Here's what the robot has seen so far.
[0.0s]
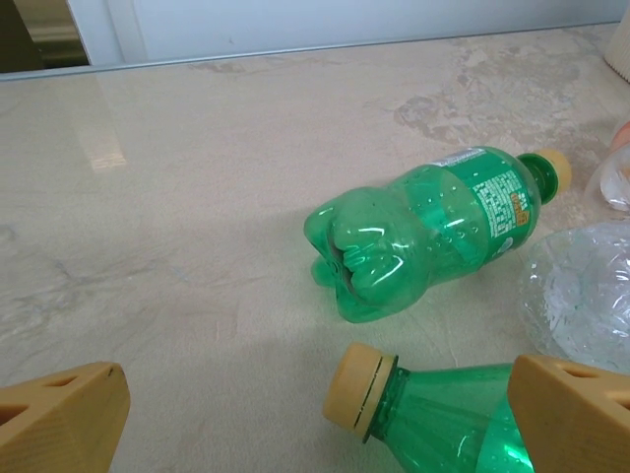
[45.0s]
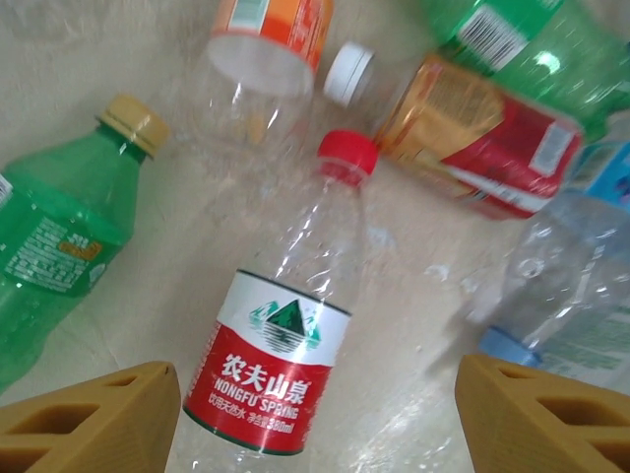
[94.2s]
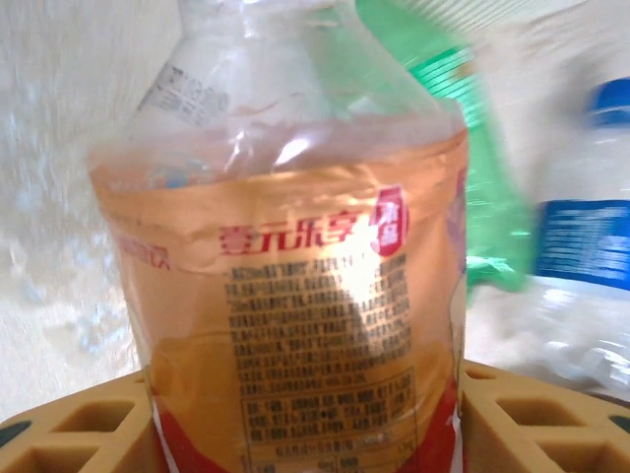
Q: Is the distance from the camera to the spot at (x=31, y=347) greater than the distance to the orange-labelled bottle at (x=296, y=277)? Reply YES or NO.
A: YES
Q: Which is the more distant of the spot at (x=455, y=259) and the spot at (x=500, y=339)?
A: The spot at (x=500, y=339)
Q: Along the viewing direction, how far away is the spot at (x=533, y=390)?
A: About 68 millimetres
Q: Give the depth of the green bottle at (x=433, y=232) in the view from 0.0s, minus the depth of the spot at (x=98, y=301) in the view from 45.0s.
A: -48 millimetres
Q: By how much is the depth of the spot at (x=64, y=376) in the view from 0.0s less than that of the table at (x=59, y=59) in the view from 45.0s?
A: 138 millimetres
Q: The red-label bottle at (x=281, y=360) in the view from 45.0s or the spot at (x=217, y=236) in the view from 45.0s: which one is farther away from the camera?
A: The spot at (x=217, y=236) in the view from 45.0s
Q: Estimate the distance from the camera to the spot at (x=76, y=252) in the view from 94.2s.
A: About 165 millimetres
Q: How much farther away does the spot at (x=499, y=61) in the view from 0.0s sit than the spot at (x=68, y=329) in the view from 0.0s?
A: About 231 millimetres
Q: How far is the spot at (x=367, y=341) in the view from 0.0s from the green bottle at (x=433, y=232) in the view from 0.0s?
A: About 62 millimetres
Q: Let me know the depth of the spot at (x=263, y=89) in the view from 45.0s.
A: About 194 millimetres
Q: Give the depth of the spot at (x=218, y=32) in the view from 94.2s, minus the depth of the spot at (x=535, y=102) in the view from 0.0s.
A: -182 millimetres
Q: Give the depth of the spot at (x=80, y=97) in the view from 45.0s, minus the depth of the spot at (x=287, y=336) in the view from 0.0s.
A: 33 millimetres
